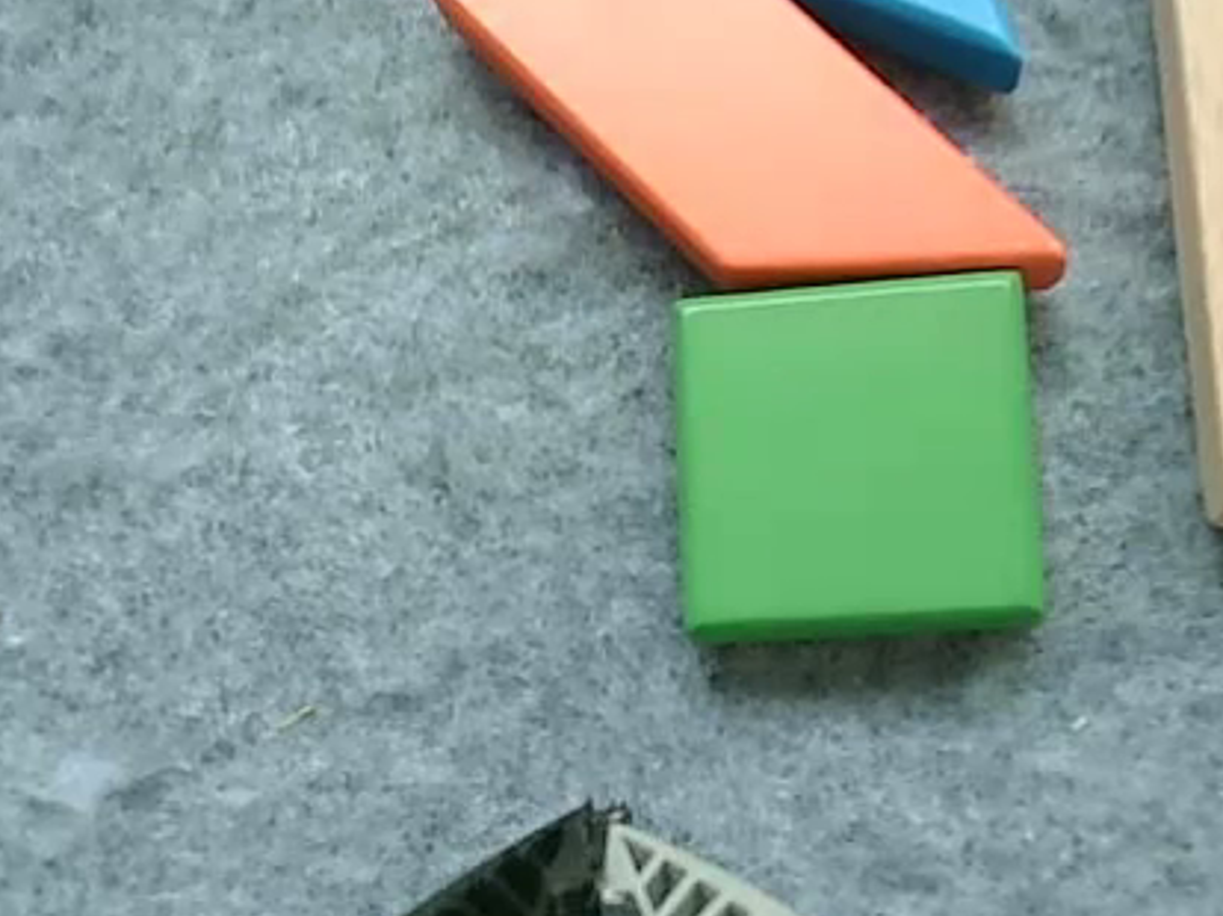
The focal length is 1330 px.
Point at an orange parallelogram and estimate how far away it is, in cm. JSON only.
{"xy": [737, 116], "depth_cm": 13.7}
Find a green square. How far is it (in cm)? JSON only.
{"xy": [861, 453], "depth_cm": 13.0}
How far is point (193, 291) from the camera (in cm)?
15.4
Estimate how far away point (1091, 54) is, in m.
0.141
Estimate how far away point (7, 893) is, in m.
0.149
